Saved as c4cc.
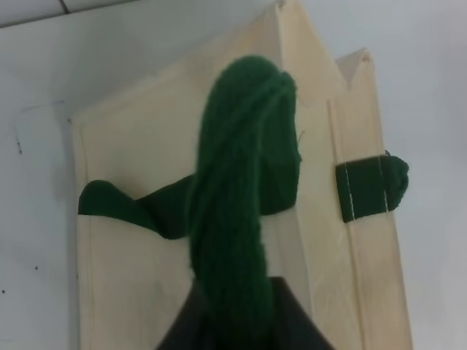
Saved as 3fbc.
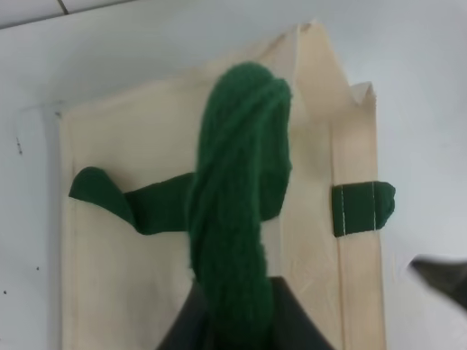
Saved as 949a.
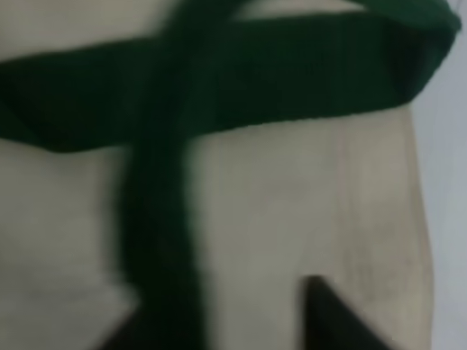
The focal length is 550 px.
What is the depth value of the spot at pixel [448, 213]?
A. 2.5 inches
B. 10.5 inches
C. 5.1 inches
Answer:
B
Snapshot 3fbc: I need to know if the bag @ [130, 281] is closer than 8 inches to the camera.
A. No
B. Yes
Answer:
A
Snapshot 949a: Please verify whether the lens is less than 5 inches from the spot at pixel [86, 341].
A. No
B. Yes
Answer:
A
